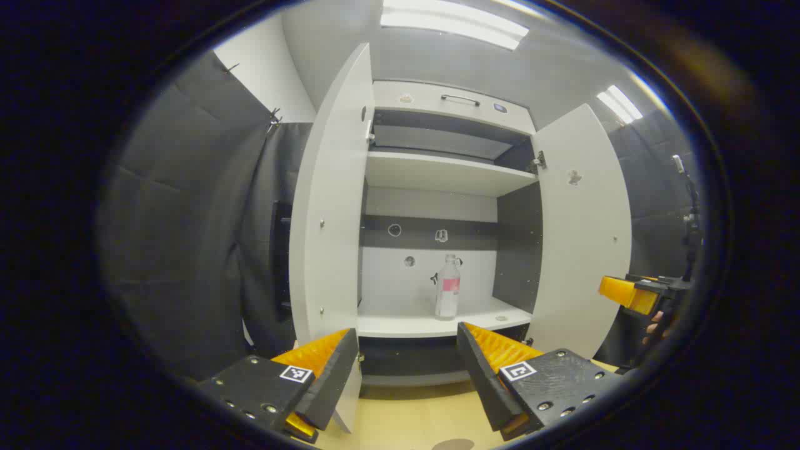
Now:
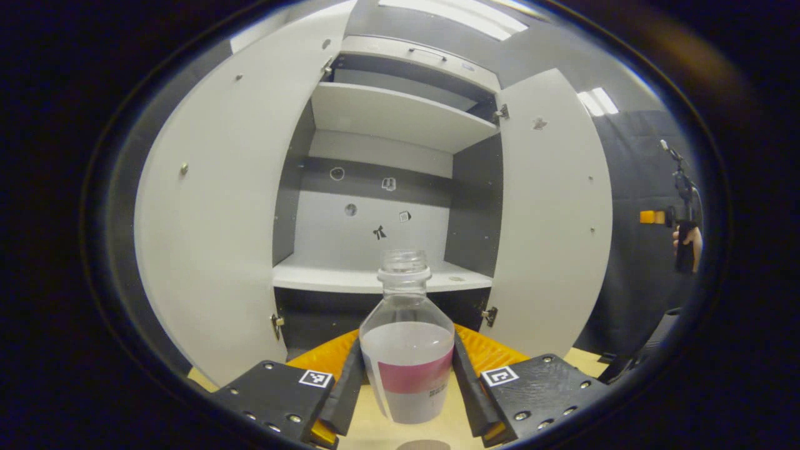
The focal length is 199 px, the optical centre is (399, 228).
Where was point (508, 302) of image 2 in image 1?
[543, 331]
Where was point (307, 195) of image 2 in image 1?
[370, 252]
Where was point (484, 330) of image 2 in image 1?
hidden
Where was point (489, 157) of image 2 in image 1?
[531, 205]
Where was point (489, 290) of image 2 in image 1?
[527, 326]
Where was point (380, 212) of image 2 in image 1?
[435, 261]
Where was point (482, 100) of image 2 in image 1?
[518, 143]
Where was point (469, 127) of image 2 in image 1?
[510, 179]
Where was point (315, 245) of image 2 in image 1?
[382, 295]
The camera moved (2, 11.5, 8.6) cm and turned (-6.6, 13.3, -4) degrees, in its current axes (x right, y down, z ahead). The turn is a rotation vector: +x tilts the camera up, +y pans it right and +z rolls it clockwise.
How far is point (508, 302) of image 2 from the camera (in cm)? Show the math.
In image 1: (543, 331)
Lens distortion: too large to triangulate
Estimated depth ~ 37.2 cm
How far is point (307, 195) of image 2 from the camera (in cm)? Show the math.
In image 1: (370, 252)
Lens distortion: too large to triangulate
Estimated depth ~ 56.6 cm
